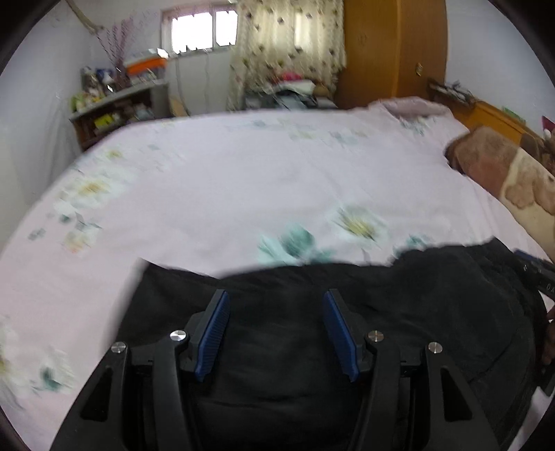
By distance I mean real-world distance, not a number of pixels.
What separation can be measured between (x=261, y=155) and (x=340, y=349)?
0.447 m

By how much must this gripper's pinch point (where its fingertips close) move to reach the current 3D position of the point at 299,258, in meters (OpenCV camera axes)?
(0.031, -0.011, 0.126)

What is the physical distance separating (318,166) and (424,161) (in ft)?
1.356

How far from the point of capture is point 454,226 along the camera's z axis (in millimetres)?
309

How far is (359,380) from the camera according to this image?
58 mm

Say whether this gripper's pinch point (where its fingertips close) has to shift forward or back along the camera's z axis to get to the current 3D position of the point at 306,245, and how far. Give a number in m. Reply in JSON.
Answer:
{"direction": "forward", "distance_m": 0.141}

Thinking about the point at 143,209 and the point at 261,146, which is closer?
the point at 143,209

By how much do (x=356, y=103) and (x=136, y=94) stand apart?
161.0 centimetres

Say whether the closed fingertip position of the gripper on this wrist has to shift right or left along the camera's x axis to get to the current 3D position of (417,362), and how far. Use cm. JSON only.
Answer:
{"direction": "right", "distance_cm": 5.5}

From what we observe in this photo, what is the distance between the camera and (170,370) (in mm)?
54

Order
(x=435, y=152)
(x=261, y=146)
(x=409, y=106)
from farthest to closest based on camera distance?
(x=409, y=106) → (x=435, y=152) → (x=261, y=146)

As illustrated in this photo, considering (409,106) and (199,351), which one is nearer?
(199,351)

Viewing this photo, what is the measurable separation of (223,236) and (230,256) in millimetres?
35

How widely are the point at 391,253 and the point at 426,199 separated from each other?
0.217 metres

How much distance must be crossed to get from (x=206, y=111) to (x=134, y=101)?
2.043 ft

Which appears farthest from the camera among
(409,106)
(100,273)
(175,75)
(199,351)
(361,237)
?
(175,75)

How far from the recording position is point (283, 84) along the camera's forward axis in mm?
1237

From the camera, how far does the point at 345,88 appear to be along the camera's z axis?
4.456 ft

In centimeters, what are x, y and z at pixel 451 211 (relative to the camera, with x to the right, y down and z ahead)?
(38.7, -5.9, 34.3)

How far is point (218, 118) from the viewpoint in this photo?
74.3 centimetres

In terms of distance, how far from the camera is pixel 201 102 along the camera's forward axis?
4.667 feet

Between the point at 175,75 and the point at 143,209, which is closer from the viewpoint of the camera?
the point at 143,209

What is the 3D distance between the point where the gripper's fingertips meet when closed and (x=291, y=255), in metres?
0.131

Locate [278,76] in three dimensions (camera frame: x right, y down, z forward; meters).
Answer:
(0.038, -1.218, 1.269)

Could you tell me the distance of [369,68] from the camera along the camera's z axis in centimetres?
102.0

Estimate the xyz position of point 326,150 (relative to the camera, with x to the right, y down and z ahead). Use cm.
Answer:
(13.7, -22.9, 50.9)

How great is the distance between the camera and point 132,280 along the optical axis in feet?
0.676
